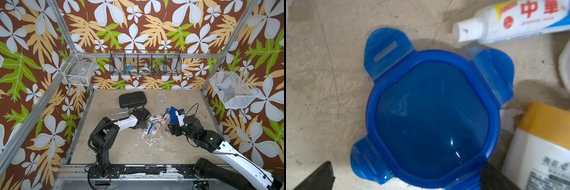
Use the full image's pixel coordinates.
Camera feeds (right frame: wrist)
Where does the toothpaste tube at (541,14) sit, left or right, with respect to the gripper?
Right
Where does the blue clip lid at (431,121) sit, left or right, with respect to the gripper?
Right
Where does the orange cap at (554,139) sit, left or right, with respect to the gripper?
Right
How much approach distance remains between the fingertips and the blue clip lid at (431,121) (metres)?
About 0.017 m
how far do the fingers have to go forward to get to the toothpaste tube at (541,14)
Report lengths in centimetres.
About 3.0 cm
